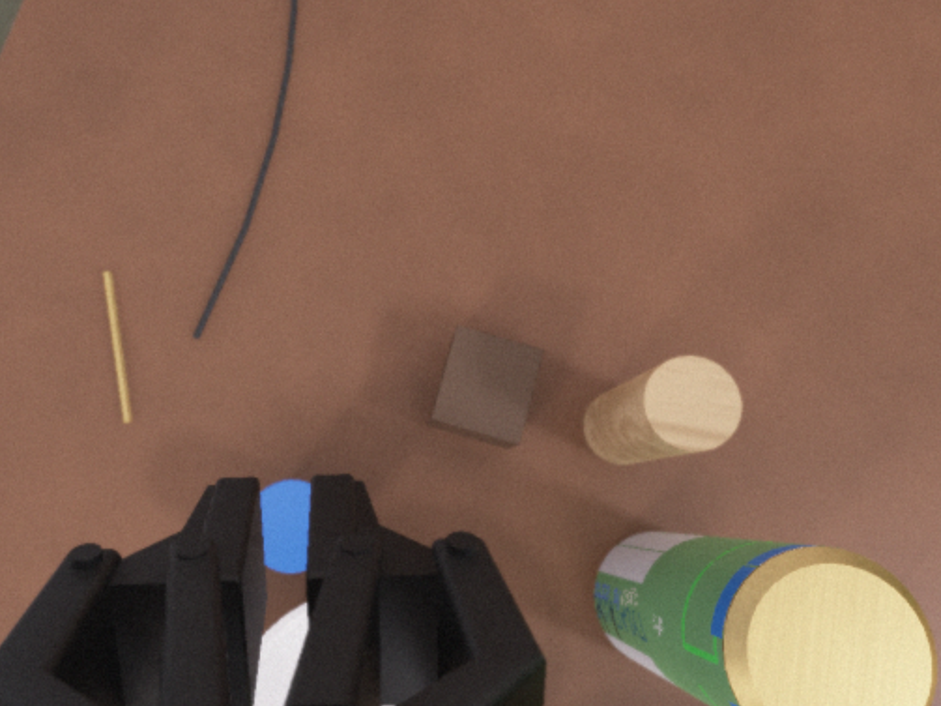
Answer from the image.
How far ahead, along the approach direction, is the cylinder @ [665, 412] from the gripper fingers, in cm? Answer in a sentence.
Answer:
Measured along the approach axis, the fingertips are short of the cylinder @ [665, 412] by 11.8 centimetres.
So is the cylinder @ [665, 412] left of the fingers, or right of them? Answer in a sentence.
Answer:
In this image, the cylinder @ [665, 412] sits on the gripper's right.
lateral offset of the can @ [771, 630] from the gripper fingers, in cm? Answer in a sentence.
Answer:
Compared with the fingertips, the can @ [771, 630] sits off to the side by 11.7 centimetres to the right.
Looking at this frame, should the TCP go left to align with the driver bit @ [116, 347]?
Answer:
Yes.
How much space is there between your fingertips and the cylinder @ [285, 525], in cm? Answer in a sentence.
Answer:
Measured at the fingertips, my distance to the cylinder @ [285, 525] is 15.5 centimetres.
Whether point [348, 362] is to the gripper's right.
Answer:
Yes.
